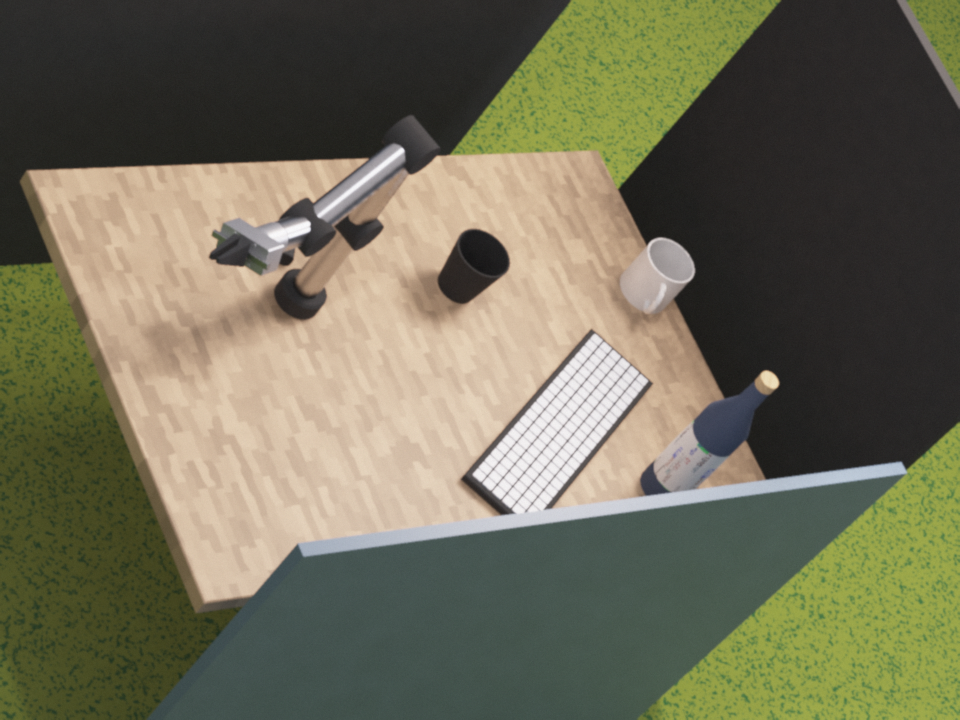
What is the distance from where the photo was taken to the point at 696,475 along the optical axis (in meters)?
4.329

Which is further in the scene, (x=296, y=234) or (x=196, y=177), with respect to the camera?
(x=196, y=177)

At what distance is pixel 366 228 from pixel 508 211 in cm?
55.4

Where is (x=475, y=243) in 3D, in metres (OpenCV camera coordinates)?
(-0.007, -0.178, 4.428)

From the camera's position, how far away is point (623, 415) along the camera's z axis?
4448 millimetres

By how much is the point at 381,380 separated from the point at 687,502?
509 mm

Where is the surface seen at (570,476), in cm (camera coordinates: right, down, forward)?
(13.5, 17.4, 431.4)

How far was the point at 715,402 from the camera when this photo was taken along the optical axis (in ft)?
14.064

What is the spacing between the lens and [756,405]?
423.7 cm

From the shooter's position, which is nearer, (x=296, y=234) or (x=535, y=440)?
(x=296, y=234)

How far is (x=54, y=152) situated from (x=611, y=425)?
39.15 inches

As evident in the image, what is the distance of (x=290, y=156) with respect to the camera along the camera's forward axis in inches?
193.53

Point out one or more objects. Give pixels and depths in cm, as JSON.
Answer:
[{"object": "cup", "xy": [473, 266], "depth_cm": 445.3}, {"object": "bottle", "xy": [706, 441], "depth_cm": 427.9}]

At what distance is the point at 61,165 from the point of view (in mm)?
4644

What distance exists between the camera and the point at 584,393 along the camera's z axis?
14.527 feet

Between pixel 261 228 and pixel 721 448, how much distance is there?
32.77 inches

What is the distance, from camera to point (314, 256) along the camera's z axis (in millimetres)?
4177

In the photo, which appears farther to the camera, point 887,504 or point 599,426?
point 887,504
